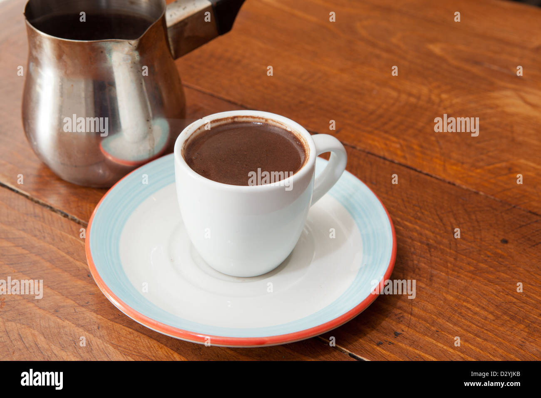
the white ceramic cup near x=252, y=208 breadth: 7.4 cm.
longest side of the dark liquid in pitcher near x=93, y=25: 6.2 cm.
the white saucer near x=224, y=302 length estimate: 14.2 cm.
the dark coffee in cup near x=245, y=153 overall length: 5.7 cm.
